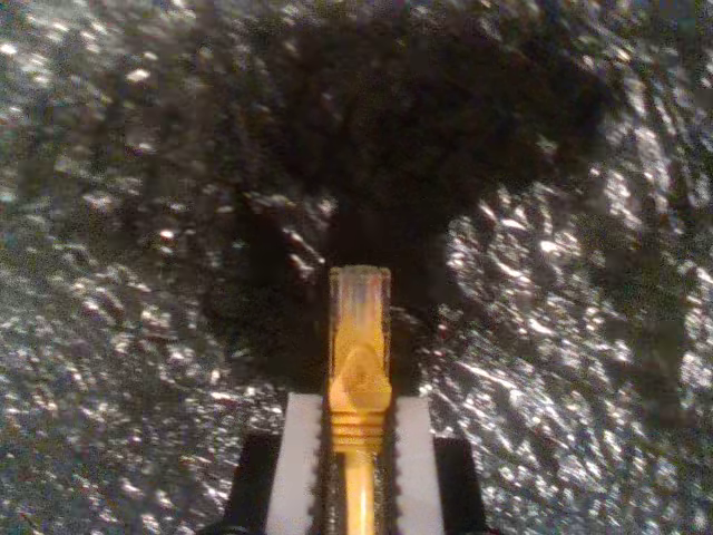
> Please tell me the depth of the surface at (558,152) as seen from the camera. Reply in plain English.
Close to 126 mm.
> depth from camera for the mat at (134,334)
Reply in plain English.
Maybe 135 mm.
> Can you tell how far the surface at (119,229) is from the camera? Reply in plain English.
The depth is 125 mm.
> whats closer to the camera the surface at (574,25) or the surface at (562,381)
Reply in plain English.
Pretty sure it's the surface at (574,25).
